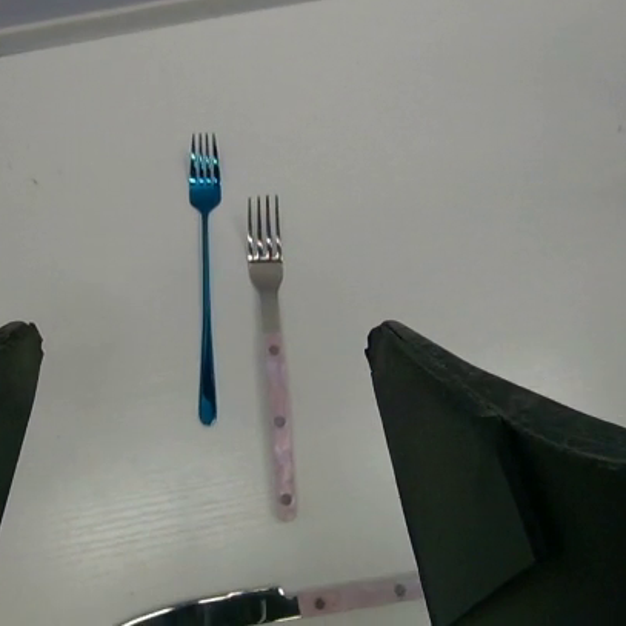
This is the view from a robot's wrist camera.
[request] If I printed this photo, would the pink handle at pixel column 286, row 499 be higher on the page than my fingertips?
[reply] no
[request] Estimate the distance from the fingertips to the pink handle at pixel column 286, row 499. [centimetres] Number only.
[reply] 25
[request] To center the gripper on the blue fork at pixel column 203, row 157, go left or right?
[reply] left
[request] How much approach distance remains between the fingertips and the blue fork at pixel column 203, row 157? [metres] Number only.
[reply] 0.27
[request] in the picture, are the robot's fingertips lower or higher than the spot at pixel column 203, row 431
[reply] higher
